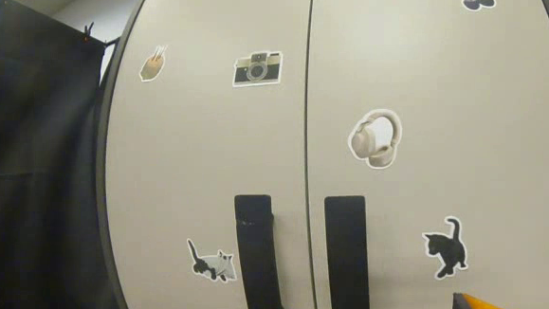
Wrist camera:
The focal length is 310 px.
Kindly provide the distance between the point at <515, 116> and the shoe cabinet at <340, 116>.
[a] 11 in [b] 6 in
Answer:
[b] 6 in
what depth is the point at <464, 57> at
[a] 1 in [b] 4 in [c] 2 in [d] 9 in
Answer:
[d] 9 in
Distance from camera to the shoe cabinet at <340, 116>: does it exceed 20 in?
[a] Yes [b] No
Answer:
[b] No
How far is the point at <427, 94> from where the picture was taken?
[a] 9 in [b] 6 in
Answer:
[a] 9 in
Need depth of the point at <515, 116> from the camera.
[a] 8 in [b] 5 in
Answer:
[a] 8 in
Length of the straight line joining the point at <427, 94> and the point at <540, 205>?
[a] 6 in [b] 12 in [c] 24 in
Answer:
[a] 6 in
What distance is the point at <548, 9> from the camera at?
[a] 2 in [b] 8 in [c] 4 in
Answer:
[b] 8 in
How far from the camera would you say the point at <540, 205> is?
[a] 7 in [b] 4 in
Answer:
[a] 7 in
